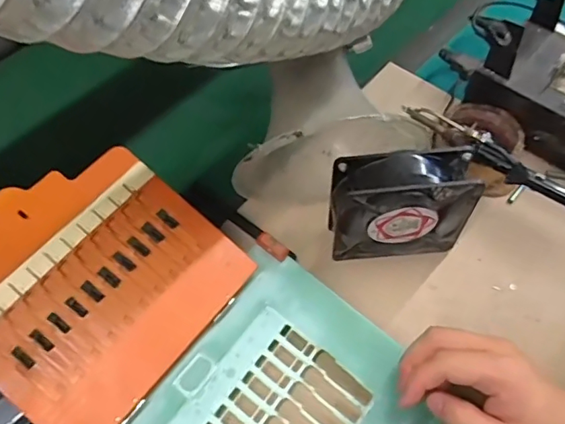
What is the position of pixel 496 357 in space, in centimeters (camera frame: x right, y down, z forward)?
(15.7, 10.7, 36.7)

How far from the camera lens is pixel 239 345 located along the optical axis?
42.5 centimetres

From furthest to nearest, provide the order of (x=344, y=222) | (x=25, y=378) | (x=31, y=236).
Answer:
1. (x=344, y=222)
2. (x=31, y=236)
3. (x=25, y=378)

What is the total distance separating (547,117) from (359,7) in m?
0.283

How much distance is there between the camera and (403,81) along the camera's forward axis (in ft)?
2.087

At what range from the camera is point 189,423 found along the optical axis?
0.394m

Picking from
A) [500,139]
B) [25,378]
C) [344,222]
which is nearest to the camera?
[25,378]

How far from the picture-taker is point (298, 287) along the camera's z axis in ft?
1.467

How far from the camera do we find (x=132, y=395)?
1.251ft

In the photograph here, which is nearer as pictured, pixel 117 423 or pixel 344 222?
pixel 117 423

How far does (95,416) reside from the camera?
36.9 centimetres

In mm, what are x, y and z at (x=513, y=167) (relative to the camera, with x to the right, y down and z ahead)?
(215, -42, 466)

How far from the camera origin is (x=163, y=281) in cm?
41.0

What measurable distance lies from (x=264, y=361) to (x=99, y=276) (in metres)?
0.152

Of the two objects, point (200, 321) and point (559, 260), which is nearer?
point (200, 321)

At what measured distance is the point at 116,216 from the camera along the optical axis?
16.56 inches

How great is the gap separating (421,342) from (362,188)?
0.132 metres

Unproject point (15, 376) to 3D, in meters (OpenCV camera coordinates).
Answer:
(-0.196, 0.120, 0.366)

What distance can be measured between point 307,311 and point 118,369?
16.2 cm

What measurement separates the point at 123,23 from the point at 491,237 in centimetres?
42.9

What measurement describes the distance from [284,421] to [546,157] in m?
0.390

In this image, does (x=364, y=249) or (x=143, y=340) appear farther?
(x=364, y=249)

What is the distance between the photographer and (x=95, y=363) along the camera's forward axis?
379 mm
